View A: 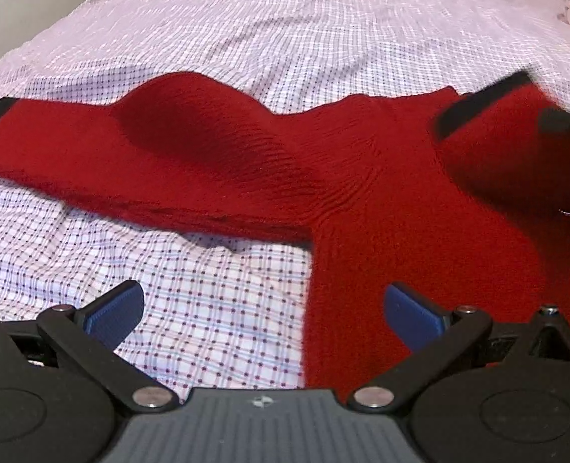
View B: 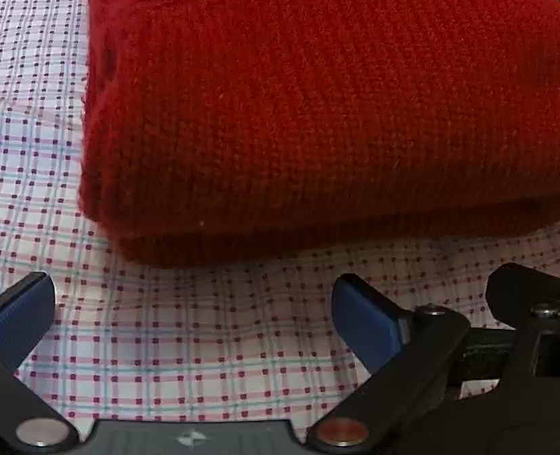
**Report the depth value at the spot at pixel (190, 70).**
11.6cm

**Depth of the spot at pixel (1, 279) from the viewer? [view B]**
15.5cm

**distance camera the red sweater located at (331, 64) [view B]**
12.7cm

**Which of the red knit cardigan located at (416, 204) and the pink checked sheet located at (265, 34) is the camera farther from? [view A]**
the pink checked sheet

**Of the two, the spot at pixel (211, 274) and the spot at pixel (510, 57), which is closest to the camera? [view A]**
the spot at pixel (211, 274)

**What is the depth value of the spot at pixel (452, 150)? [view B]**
12.7cm

